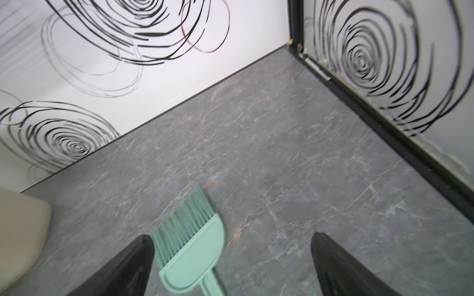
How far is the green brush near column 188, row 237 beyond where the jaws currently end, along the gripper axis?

Approximately 4.9 in.

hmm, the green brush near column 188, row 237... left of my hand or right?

That's left.

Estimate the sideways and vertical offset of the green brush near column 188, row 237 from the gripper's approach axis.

Move the gripper 2.8 in left and 6.5 in down.

